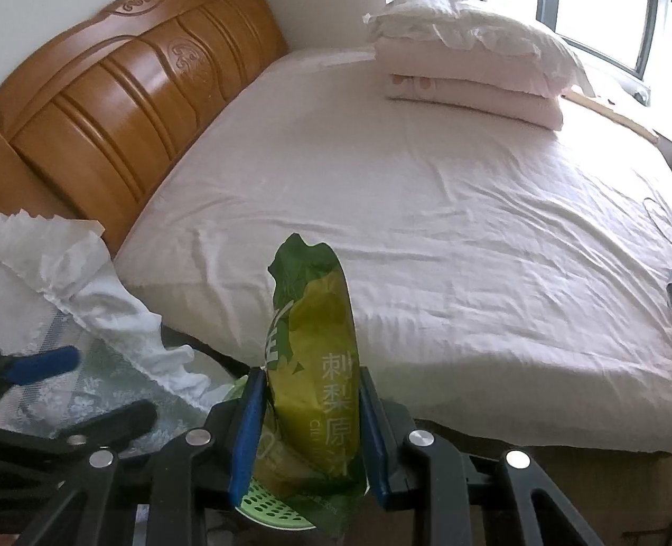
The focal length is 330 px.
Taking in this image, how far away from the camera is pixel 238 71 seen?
109.3cm

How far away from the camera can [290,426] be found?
107 millimetres

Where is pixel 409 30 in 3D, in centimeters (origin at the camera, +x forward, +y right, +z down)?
(76.0, 23.5, -72.9)

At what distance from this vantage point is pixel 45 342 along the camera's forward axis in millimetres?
247

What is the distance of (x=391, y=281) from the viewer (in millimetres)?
601

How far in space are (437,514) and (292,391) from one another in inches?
2.74

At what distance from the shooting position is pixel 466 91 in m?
0.876

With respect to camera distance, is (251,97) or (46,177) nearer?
(46,177)

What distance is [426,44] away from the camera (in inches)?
30.12

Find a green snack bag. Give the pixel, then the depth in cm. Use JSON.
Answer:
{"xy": [310, 370], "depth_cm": 11.1}

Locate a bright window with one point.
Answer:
(600, 1)

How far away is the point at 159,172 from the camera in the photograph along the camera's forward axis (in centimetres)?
84.9

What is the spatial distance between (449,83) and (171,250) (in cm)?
95.4

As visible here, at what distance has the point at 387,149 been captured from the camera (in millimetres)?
830

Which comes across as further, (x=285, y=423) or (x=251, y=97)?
(x=251, y=97)

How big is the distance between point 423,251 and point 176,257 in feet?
1.770

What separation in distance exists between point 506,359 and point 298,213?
20.44 inches

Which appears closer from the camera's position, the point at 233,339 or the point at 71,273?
the point at 71,273

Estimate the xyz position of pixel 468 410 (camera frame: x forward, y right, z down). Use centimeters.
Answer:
(53.8, 25.4, 25.2)
